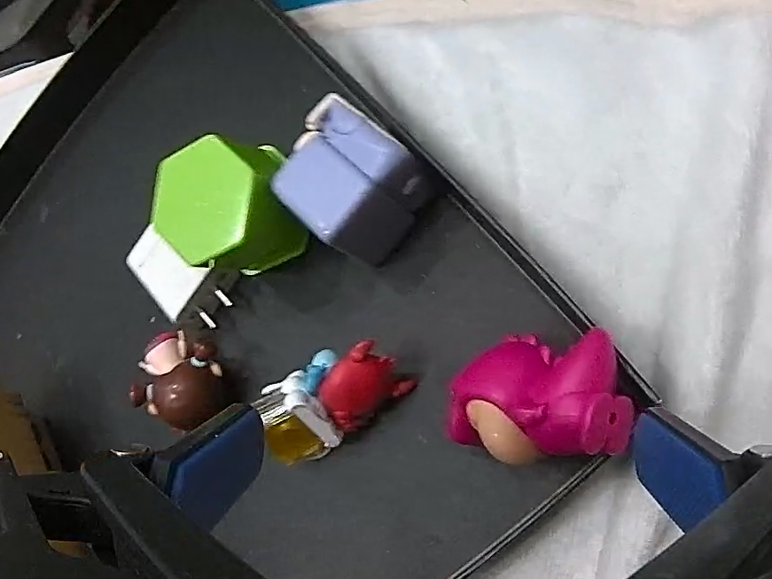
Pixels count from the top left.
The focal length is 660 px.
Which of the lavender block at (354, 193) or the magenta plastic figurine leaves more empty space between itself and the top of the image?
the magenta plastic figurine
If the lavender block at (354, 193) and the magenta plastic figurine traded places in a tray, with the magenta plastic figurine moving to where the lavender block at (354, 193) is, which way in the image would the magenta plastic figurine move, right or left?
left
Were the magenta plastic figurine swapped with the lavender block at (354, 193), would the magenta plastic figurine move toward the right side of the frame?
no
